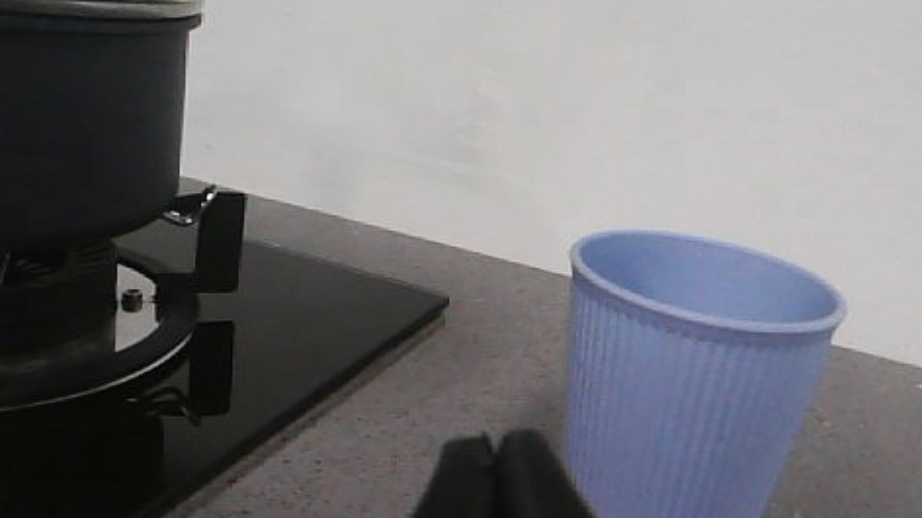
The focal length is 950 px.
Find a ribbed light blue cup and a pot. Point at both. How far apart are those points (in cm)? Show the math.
Ribbed light blue cup: pixel (700, 335), depth ≈ 25.5 cm
Pot: pixel (32, 55), depth ≈ 31.9 cm
Offset across the image ≈ 22.6 cm
Depth offset = 31.9 - 25.5 = 6.4 cm
Distance = √(offset across the image² + depth offset²) = √(22.6² + 6.4²) = 23.5 cm
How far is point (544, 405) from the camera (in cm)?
43.6
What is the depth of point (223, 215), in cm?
44.5
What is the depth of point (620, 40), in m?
0.57
